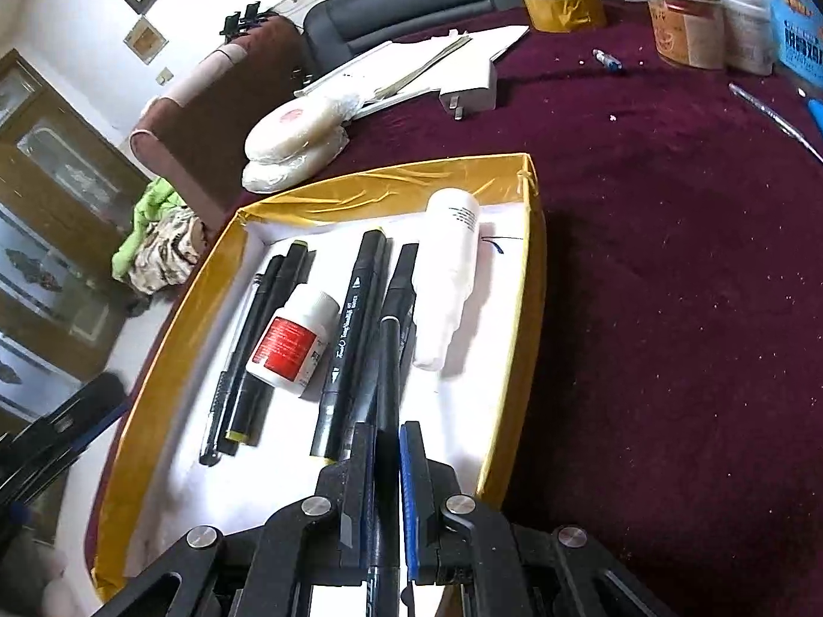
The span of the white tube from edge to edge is 0.029 meters.
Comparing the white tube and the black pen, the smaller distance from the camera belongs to the black pen.
